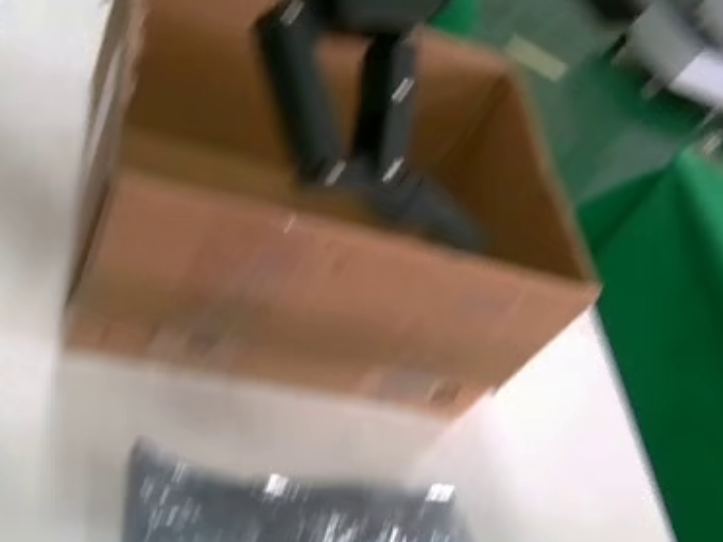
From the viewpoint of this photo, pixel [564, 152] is 254.1 cm away.
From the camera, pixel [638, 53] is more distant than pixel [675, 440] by 202.5 cm.
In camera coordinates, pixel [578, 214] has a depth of 128.6 cm.
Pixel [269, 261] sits 43.3 cm from the camera.
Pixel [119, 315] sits 45.5 cm from the camera.
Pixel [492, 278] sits 46.6 cm from the camera.
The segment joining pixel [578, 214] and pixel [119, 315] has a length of 97.3 cm.
